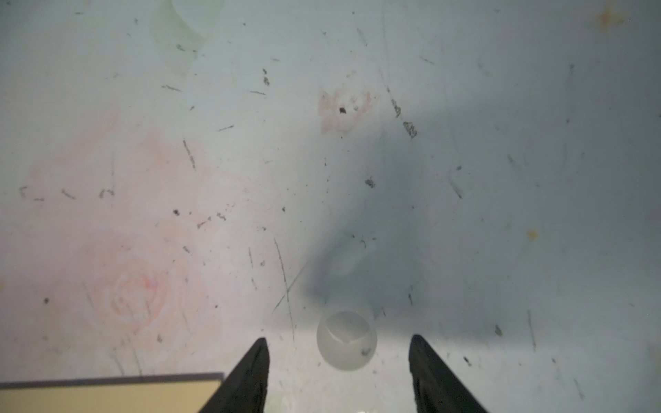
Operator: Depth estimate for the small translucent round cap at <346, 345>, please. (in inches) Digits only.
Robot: 4.7
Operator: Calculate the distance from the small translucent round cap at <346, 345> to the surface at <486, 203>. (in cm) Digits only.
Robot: 9.7
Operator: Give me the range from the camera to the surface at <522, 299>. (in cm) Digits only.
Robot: 11.2
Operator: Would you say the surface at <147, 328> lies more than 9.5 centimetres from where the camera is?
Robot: yes
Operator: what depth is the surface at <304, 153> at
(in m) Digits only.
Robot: 0.124
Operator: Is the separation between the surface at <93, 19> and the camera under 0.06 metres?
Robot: no
